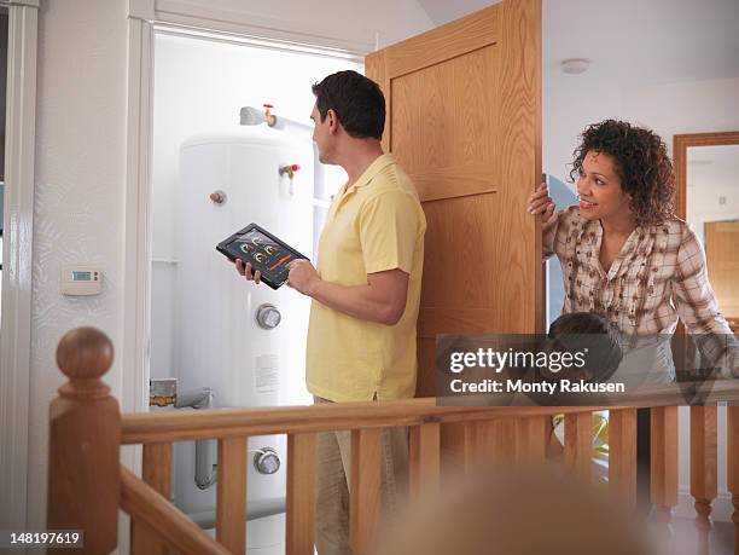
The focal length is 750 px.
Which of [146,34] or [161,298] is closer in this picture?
[146,34]

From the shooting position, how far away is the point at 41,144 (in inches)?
98.4

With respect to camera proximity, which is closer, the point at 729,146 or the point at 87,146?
the point at 87,146

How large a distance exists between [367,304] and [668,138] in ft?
10.2

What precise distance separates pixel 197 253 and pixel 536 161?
1857 millimetres

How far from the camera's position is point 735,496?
66.7 inches

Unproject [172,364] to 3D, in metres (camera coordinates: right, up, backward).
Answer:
(-0.98, -0.43, -3.71)

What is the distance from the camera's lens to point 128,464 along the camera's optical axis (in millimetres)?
2559

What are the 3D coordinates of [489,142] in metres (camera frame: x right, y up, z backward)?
(0.33, 0.38, -2.07)

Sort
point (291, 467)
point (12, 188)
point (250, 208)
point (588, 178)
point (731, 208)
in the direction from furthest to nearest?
point (731, 208) → point (250, 208) → point (12, 188) → point (588, 178) → point (291, 467)

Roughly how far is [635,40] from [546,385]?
2.53 metres

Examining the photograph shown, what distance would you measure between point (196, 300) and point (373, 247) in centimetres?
178

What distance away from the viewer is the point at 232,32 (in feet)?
8.93

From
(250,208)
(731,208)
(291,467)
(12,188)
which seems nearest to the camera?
(291,467)

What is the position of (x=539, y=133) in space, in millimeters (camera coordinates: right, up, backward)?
(440, 373, -1932)

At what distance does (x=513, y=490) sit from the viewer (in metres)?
0.52

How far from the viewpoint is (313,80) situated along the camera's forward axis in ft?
13.8

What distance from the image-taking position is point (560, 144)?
4.39 meters

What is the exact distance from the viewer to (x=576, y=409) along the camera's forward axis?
4.99 feet

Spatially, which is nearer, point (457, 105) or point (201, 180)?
point (457, 105)

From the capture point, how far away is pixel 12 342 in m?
2.43

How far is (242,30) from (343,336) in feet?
4.67

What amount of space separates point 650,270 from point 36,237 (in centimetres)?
192
